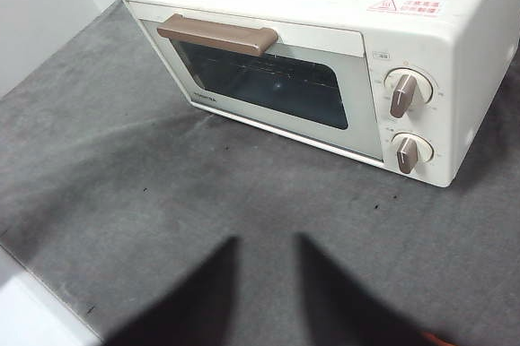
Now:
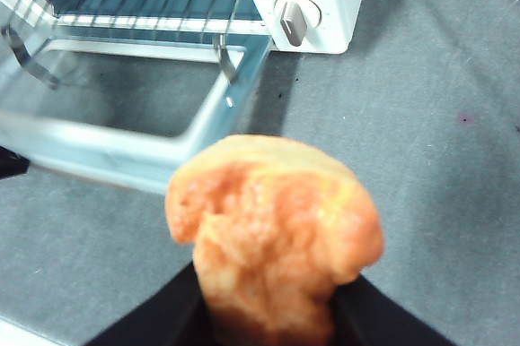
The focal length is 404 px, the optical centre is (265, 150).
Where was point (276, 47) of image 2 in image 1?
[382, 166]
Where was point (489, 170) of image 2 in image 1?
out of view
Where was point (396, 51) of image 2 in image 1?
[494, 197]
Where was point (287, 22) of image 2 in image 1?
[403, 154]
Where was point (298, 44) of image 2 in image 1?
[408, 172]
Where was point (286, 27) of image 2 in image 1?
[401, 157]
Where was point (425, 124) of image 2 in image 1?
[510, 272]
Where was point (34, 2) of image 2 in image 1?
[193, 79]
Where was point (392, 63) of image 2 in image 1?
[488, 207]
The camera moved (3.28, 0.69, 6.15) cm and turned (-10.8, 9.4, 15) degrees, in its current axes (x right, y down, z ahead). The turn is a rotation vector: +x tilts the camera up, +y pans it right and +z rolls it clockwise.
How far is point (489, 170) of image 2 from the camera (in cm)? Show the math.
Same point in image 1: out of view, so can't triangulate
Depth ≈ 29.4 cm
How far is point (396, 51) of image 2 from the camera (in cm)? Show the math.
Same point in image 1: (494, 197)
Lens distortion: small
With the camera's turn undone = (494, 197) rotated by (10.8, -9.4, -15) degrees = (410, 72)
Parallax in y = 72 - 51 = 21 px
Pixels from centre = 72 - 150 = -78 px
Depth = (focal length × move down - pixels from centre × move ahead) / parallax = (404 × 0.69 - (-78) × 6.15) / 21 = (278.76 - (-479.7)) / 21 = 758.46 / 21 = 36.1 cm
